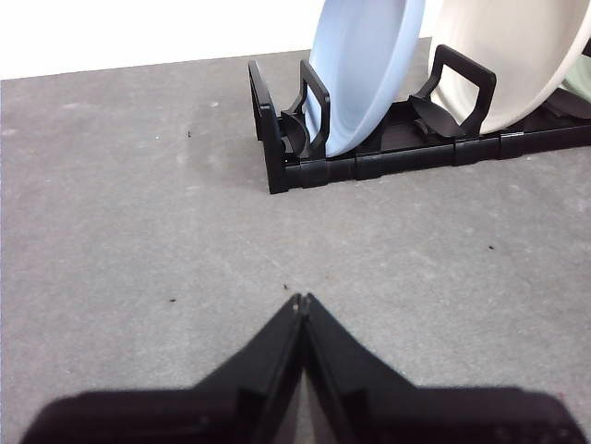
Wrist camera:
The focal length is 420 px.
The black plate rack at [417, 136] lies ahead of the gripper tips, along the gripper axis, by 12.6 inches.
To bring the tool in line with the black plate rack at [417, 136], nudge it right.
